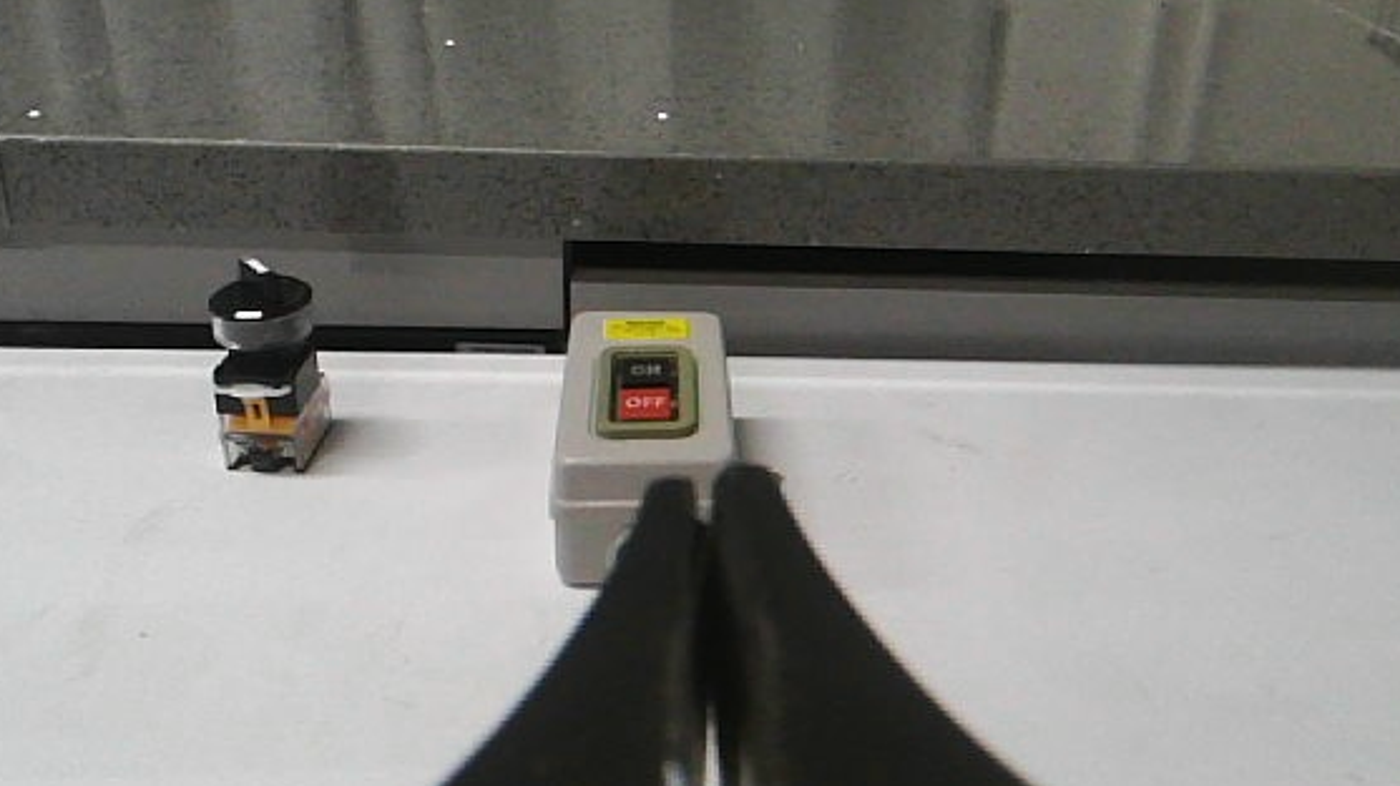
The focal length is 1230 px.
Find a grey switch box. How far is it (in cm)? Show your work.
Position in the image: (647, 420)
Opposite edges: (556, 448), (735, 448)
Apparent span = 735 - 556 = 179 px
True span ≈ 5.6 cm
Depth = focal length * true span / apparent span = 1230 * 5.6 / 179 = 38.5 cm
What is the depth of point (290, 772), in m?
0.33
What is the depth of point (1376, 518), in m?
0.45
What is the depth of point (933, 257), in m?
0.54
